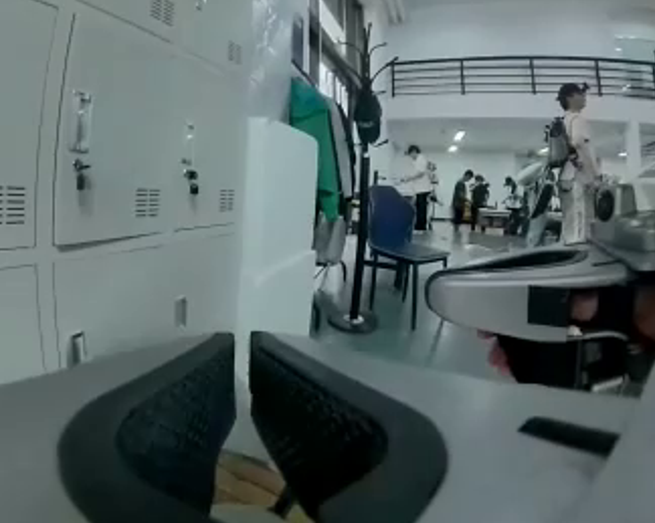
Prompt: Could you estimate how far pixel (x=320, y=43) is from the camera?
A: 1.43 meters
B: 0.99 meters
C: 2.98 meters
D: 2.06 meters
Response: C

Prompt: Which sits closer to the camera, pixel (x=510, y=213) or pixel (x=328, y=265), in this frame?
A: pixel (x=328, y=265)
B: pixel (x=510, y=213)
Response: A

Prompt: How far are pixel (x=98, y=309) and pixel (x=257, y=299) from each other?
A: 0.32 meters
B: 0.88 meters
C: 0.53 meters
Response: C

